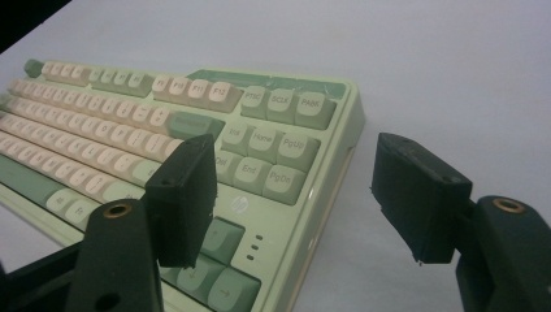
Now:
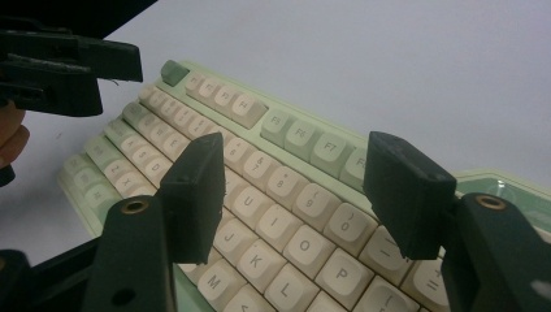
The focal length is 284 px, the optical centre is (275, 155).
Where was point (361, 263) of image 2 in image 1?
[132, 126]
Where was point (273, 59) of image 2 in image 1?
[121, 50]
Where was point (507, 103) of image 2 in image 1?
[249, 42]
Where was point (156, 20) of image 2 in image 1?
[32, 43]
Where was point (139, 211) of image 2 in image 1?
on the gripper
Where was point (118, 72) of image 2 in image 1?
moved
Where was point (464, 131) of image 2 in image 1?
[224, 62]
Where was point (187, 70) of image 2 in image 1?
[43, 63]
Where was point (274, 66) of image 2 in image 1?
[122, 55]
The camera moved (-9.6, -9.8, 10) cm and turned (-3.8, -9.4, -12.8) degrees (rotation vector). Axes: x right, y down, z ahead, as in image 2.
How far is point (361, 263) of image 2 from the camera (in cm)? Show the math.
In image 1: (132, 126)
Lens distortion: small
Without the rotation = (132, 126) rotated by (3.8, 9.4, 12.8) degrees = (196, 85)
Disparity in y = 85 − 263 = -178 px
Pixels from centre = 85 − 155 = -70 px
Depth = (focal length × move down − pixels from centre × move ahead) / disparity = (284 × (-9.8) − (-70) × 10) / (-178) = (-2783.2 − (-700)) / (-178) = -2083.2 / (-178) = 11.7 cm
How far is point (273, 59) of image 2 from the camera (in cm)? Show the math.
In image 1: (121, 50)
Lens distortion: small
Without the rotation = (121, 50) rotated by (3.8, 9.4, 12.8) degrees = (200, 10)
Disparity in x = 200 − 273 = -73 px
Pixels from centre = 200 − 275 = -75 px
Depth = (focal length × move right − pixels from centre × move ahead) / disparity = (284 × (-9.6) − (-75) × 10) / (-73) = (-2726.4 − (-750)) / (-73) = -1976.4 / (-73) = 27.1 cm
